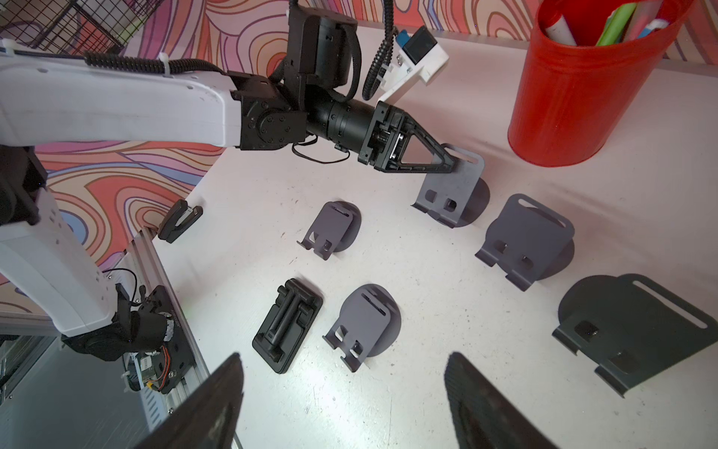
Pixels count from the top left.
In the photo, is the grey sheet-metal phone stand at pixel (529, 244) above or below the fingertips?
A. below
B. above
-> B
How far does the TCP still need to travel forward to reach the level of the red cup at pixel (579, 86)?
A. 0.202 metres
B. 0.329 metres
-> A
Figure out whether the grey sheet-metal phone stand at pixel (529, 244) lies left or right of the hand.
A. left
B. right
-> B
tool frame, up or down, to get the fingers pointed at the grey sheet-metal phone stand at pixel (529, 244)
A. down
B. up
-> A
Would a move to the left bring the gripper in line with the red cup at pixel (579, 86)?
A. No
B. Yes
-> A
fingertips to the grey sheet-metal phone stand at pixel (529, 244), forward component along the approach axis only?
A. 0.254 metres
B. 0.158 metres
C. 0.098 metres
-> B
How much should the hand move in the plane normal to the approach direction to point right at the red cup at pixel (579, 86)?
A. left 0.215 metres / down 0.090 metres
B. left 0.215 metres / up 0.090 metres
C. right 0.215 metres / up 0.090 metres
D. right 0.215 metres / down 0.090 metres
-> C
